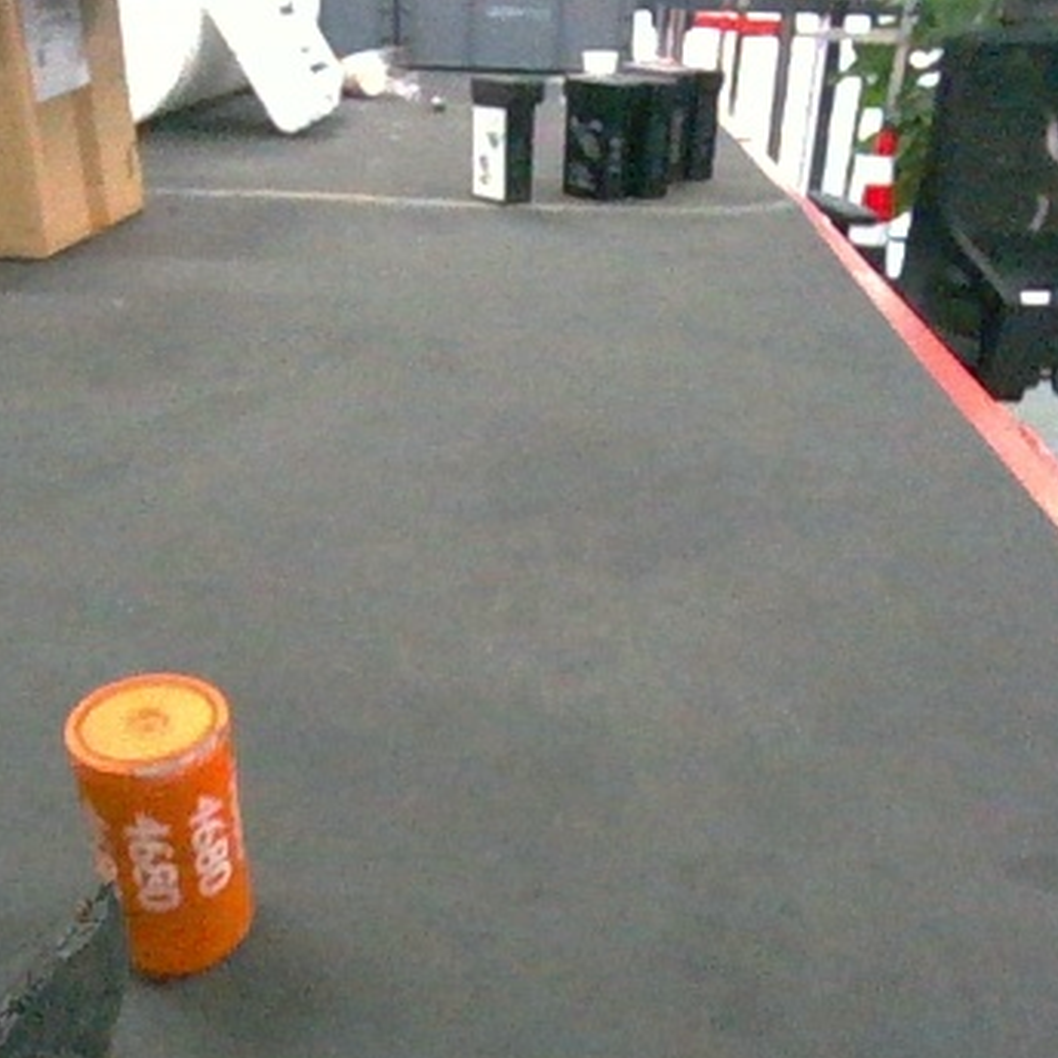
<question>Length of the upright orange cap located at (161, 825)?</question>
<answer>It's 9.1 centimetres long.</answer>
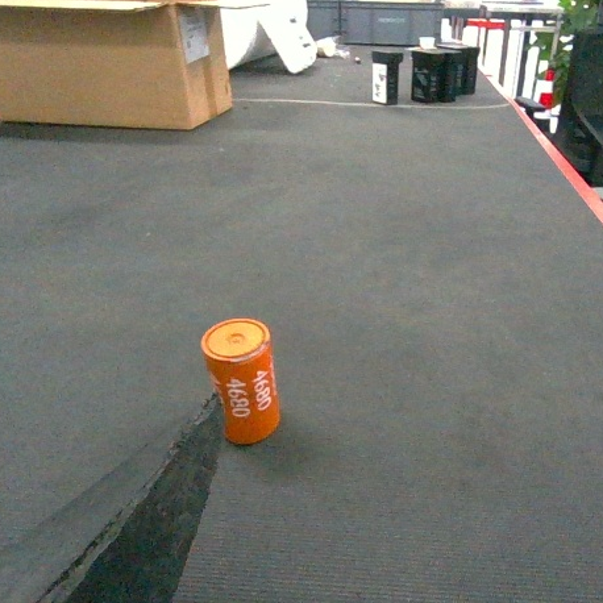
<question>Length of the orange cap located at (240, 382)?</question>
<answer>It's 9.0 centimetres long.</answer>
